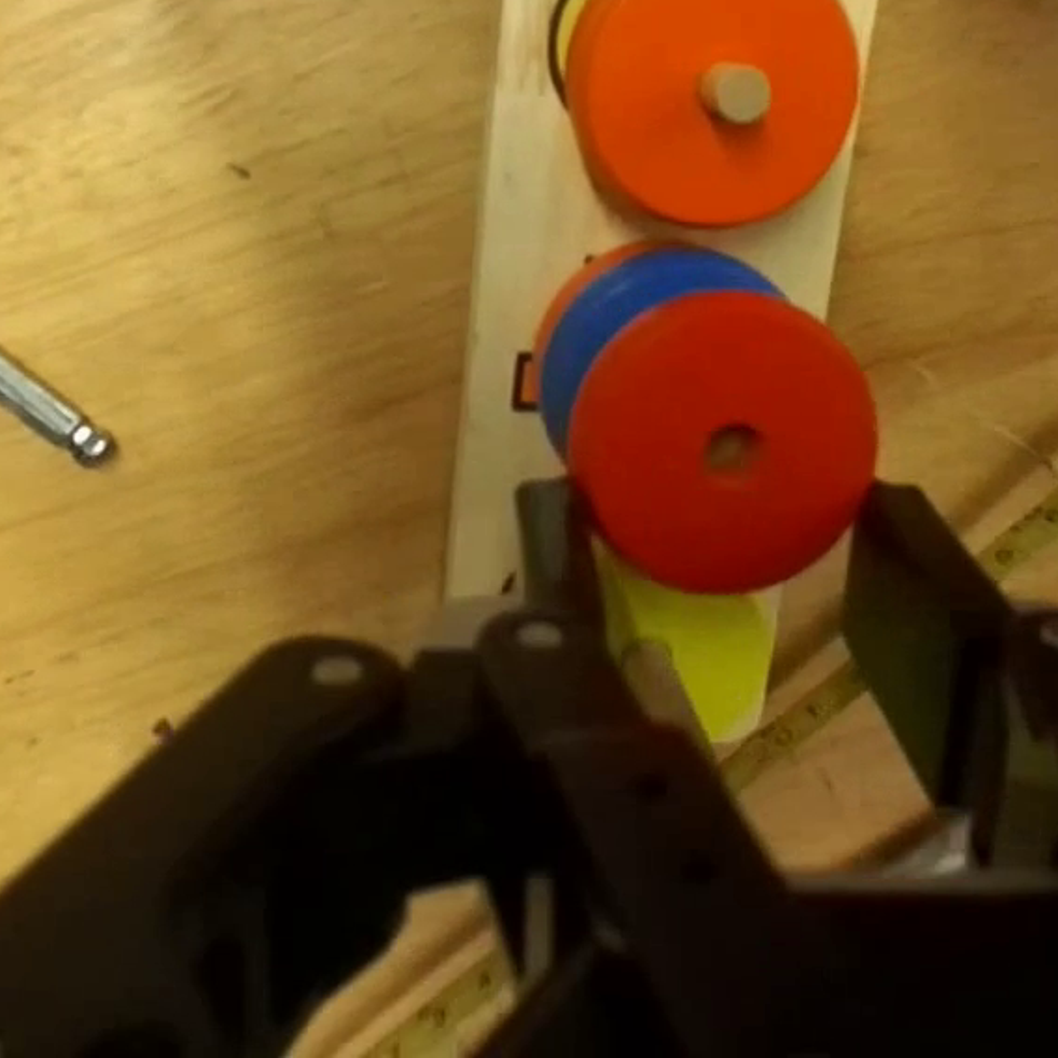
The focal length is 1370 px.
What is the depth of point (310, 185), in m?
0.214
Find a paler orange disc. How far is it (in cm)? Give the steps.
Position in the image: (708, 6)
Edges: (571, 45), (853, 116)
Apparent size = sqrt((853 - 571)^2 + (116 - 45)^2) = 291 px
Real size ≈ 3.7 cm
Distance = focal length * real size / apparent size = 1370 * 3.7 / 291 = 17.4 cm
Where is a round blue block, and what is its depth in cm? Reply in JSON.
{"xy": [633, 277], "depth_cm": 17.9}
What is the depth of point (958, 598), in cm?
13.9
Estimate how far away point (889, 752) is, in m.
0.242
